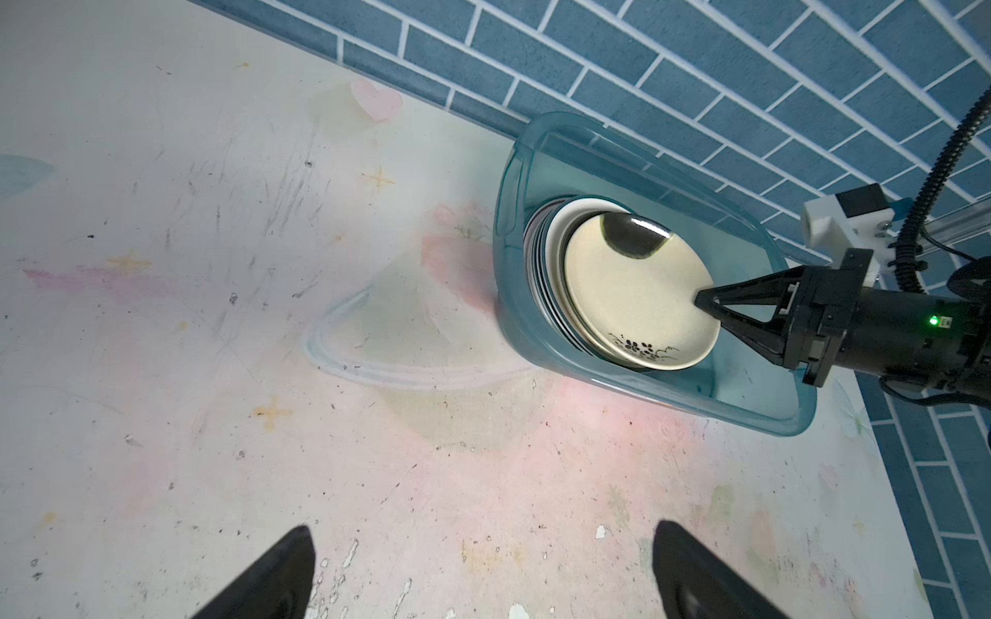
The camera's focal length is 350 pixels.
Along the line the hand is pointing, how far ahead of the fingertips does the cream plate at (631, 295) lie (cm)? 24.2
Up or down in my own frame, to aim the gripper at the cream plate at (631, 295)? down
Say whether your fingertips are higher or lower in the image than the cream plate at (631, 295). lower
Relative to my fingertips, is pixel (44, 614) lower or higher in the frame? lower
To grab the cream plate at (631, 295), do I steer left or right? right
